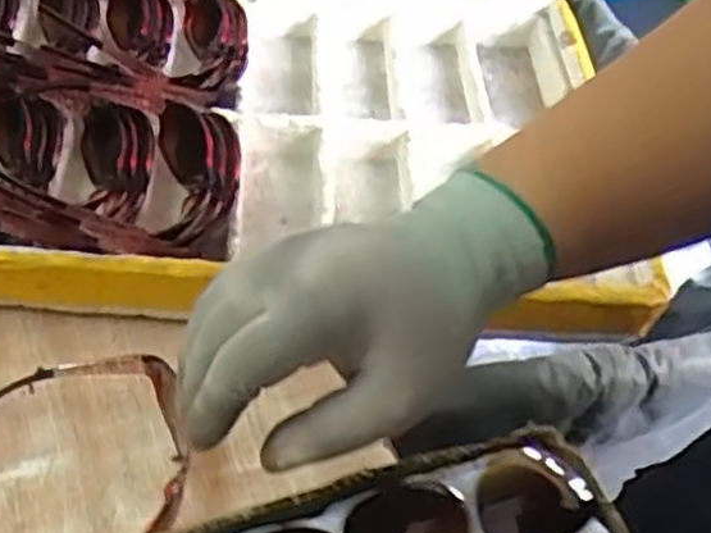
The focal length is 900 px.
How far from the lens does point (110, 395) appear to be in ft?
1.892

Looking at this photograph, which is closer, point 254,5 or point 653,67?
point 653,67

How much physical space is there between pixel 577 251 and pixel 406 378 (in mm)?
128

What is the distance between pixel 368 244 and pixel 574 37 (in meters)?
0.519

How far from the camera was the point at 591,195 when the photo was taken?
436 millimetres

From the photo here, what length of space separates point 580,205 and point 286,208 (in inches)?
11.86

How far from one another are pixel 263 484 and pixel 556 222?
242 millimetres

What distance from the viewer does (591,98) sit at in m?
0.437

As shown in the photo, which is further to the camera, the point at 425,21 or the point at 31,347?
the point at 425,21

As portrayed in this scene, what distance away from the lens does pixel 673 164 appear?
43.5 cm

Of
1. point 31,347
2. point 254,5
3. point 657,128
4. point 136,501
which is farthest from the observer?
point 254,5

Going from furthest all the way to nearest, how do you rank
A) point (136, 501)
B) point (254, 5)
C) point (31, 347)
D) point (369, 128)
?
1. point (254, 5)
2. point (369, 128)
3. point (31, 347)
4. point (136, 501)

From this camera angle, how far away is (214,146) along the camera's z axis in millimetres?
674

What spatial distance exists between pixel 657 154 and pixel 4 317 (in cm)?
41.9

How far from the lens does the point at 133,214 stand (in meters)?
0.628

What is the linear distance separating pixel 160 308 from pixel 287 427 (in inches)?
9.77

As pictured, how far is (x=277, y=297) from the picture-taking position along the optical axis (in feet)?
1.166

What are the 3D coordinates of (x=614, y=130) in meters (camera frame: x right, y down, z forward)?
(0.117, -0.063, 0.433)

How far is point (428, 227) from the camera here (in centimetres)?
39.6

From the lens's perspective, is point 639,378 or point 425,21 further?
point 425,21

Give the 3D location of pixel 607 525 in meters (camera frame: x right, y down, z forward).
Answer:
(0.118, 0.123, 0.460)

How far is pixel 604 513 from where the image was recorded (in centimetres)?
46.3

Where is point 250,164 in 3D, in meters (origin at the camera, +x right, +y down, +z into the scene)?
(-0.087, -0.083, 0.731)
